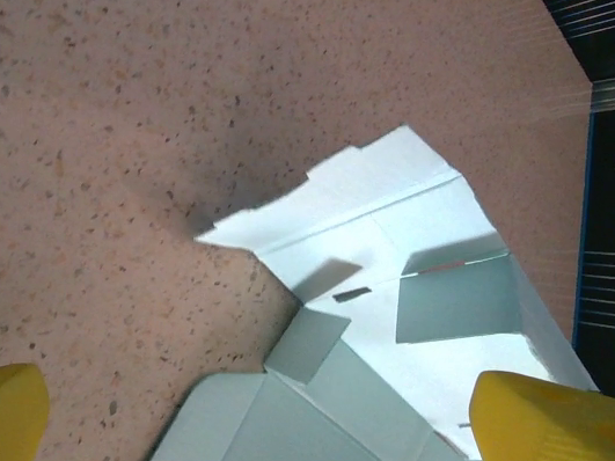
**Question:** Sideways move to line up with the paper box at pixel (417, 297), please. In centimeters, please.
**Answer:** right: 6.6 cm

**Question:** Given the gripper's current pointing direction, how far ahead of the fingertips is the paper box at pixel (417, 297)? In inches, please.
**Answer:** 3.4 in

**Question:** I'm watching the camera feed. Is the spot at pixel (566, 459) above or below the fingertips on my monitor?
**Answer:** below

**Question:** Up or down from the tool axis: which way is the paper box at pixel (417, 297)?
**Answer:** down

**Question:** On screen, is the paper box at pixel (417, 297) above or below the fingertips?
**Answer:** above

